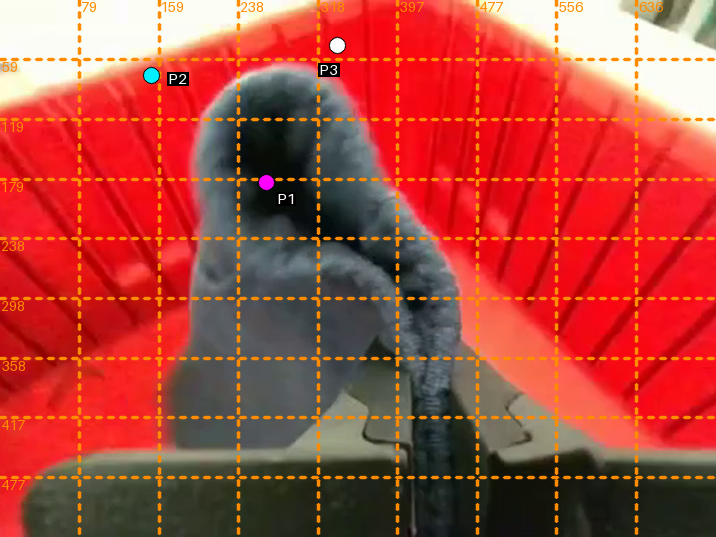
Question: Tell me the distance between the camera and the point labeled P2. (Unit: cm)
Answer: Approx. 26.6 centimetres.

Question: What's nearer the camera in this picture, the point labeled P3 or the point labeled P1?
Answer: The point labeled P1.

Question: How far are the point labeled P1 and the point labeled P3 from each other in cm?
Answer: Approx. 23.1 centimetres.

